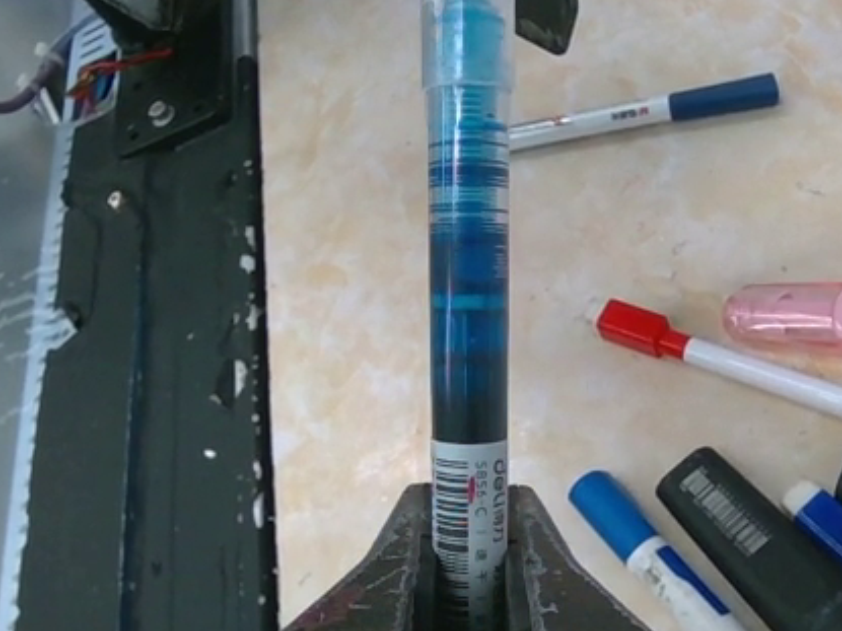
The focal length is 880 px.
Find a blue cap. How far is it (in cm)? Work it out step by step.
Location: (601, 500)
Opposite edges: (581, 477), (640, 544)
Size in pixels = sqrt((640 - 581)**2 + (544 - 477)**2) = 89 px
Actual size ~ 2.9 cm
Depth = focal length * actual size / size in pixels = 880 * 2.9 / 89 = 28.7 cm
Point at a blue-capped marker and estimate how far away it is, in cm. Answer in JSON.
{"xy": [638, 540], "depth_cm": 27.3}
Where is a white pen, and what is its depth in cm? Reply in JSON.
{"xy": [632, 327], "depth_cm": 30.8}
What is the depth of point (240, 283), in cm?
40.4
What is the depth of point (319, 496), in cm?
33.9
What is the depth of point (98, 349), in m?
0.410
